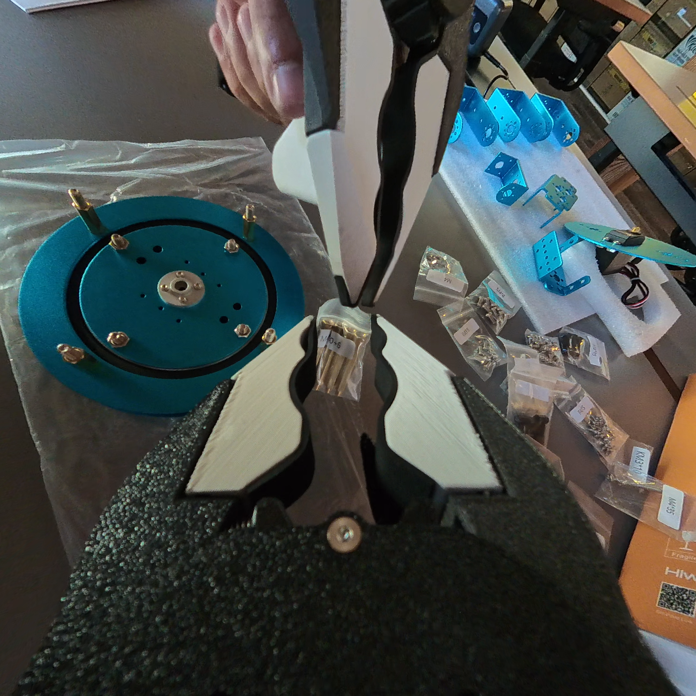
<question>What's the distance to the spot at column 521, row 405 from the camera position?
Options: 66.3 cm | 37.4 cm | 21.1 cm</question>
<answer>21.1 cm</answer>
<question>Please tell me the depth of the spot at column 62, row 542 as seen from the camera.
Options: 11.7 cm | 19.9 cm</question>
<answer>11.7 cm</answer>
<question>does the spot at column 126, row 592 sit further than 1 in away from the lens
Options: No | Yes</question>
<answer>Yes</answer>
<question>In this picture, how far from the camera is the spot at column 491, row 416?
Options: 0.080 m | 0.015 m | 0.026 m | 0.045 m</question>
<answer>0.080 m</answer>
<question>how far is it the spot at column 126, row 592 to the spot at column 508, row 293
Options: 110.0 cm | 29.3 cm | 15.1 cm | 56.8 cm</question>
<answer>29.3 cm</answer>
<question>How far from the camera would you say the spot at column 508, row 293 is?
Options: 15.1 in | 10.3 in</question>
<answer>10.3 in</answer>
